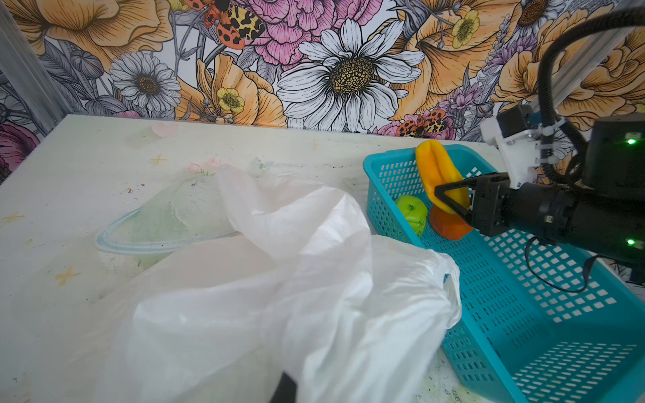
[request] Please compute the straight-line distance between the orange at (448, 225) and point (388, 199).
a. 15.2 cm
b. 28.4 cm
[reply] a
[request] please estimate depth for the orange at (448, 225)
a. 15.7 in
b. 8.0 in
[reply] a
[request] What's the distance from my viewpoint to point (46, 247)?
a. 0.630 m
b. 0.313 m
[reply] b
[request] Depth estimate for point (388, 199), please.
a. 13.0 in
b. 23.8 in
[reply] a
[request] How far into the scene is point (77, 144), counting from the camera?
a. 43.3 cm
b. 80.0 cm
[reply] a
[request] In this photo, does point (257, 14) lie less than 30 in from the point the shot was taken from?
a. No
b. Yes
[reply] b
